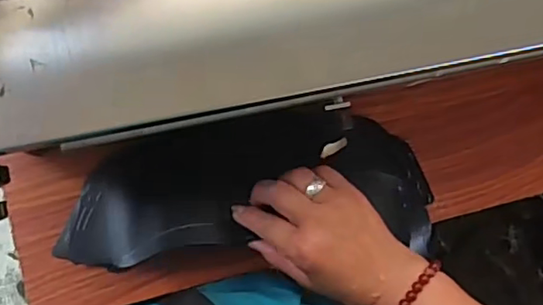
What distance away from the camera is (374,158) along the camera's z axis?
0.54m

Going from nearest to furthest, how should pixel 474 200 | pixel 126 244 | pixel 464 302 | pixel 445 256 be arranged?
pixel 464 302
pixel 126 244
pixel 474 200
pixel 445 256

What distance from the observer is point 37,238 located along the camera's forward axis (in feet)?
1.72

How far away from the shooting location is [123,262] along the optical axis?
49.3 centimetres

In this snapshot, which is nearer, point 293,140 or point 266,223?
point 266,223

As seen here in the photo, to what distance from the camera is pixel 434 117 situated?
1.958 ft

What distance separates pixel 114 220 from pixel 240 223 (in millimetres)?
114

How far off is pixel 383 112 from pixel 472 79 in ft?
0.33

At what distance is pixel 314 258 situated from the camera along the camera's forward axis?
429 mm

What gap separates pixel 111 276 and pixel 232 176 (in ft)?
0.46

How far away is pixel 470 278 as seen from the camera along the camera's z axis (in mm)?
1281

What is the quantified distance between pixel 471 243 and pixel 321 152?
915mm

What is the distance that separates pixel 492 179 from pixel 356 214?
0.717 feet

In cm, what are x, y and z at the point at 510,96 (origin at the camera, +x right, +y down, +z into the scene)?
(25.0, -5.9, 61.1)

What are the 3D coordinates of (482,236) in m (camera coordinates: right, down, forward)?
(0.485, 0.193, 1.339)

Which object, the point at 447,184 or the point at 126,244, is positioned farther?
the point at 447,184

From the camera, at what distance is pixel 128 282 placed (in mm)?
525

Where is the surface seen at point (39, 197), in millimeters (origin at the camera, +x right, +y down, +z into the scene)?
(-210, 40, 528)

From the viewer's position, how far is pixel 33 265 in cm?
52.0

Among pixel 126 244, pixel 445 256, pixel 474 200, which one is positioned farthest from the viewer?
pixel 445 256

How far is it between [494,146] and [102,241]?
402 millimetres

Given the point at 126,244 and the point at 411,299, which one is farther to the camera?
the point at 126,244

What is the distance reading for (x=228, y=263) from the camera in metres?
0.61
